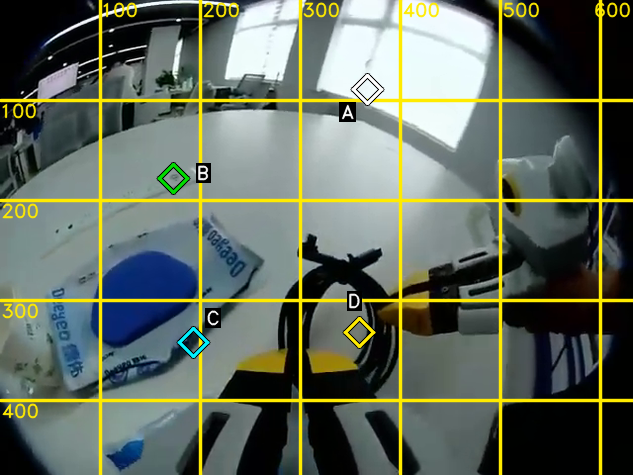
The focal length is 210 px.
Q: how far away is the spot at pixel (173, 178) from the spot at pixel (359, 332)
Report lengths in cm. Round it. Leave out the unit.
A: 35
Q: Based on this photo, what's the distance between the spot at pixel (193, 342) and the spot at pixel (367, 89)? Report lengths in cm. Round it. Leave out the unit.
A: 254
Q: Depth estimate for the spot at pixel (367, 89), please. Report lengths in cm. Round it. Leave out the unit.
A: 173
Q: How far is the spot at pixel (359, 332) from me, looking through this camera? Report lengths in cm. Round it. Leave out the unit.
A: 17
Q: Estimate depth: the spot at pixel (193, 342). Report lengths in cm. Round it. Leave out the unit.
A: 14
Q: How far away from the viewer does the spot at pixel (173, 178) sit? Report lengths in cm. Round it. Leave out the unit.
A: 28
